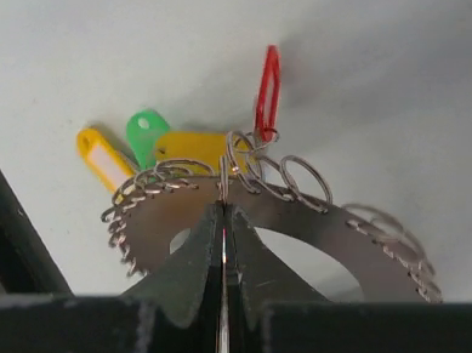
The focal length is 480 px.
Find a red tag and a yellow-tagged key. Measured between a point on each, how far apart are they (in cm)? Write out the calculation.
Red tag: pixel (267, 100), depth ≈ 22.4 cm
Yellow-tagged key: pixel (103, 160), depth ≈ 25.2 cm
Gap across the image ≈ 8.9 cm
Depth gap = 25.2 - 22.4 = 2.8 cm
Straight-line distance = √(gap across the image² + depth gap²) = √(8.9² + 2.8²) = 9.3 cm
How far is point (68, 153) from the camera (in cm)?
26.2
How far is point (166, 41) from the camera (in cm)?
23.2
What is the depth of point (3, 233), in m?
0.294
